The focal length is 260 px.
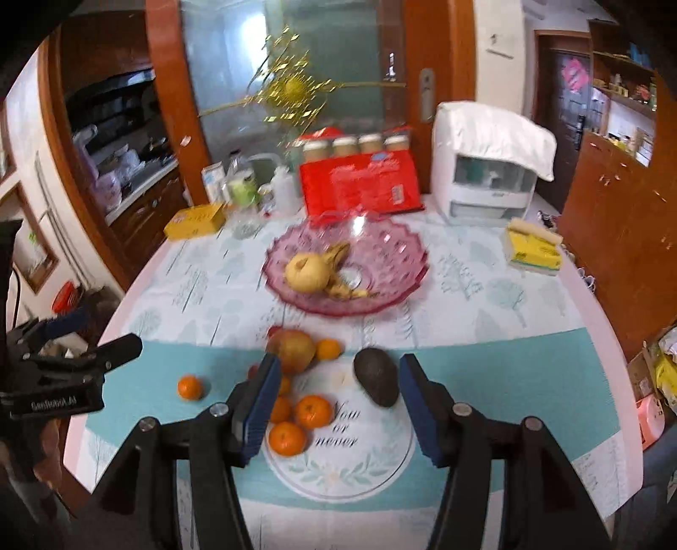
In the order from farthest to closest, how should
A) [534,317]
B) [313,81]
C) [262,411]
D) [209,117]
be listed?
[209,117] > [313,81] > [534,317] > [262,411]

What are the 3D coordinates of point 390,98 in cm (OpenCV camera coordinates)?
(13.8, -52.2, 54.9)

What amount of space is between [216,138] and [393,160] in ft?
1.751

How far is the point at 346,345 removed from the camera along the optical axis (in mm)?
384

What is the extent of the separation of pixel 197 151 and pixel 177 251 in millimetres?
325

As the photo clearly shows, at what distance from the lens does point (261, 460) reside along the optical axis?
269 mm

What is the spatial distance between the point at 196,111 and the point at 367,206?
1.950 feet

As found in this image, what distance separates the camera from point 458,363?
0.345 metres

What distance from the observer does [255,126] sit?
61.4cm

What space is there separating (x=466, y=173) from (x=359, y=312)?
40.7 centimetres

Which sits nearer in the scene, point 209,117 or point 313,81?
point 313,81

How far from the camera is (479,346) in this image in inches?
14.11

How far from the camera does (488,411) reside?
0.286 meters

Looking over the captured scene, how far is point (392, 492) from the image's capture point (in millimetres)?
233

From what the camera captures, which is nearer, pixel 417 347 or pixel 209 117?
pixel 417 347

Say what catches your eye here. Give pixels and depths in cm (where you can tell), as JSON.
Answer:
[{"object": "pink glass bowl", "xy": [394, 254]}, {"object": "yellow pack", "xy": [535, 251], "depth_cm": 42.6}, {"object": "red apple", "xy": [296, 351], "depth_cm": 31.8}, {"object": "yellow pear", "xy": [306, 273], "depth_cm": 38.8}, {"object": "dark avocado", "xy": [376, 376], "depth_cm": 29.7}, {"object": "banana", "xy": [337, 257], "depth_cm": 48.4}]

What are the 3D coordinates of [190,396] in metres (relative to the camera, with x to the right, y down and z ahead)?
(-0.217, 0.153, 0.309)

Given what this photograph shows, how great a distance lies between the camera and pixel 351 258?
20.18 inches
